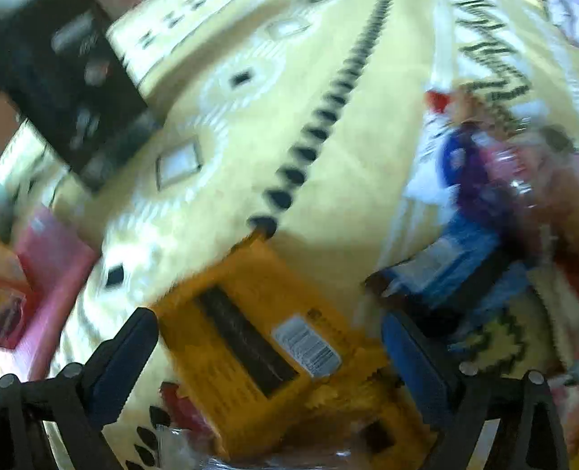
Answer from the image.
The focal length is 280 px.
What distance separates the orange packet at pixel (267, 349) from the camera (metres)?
Approximately 0.099 metres.

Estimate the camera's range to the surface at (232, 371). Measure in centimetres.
Estimated at 9.5 centimetres.

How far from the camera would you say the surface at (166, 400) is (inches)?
4.6 inches or so.

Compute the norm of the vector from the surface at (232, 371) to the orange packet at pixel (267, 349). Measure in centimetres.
They're about 1.6 centimetres apart.

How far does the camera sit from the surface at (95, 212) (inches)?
Somewhere near 7.6 inches.

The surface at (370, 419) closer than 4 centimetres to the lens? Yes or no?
No

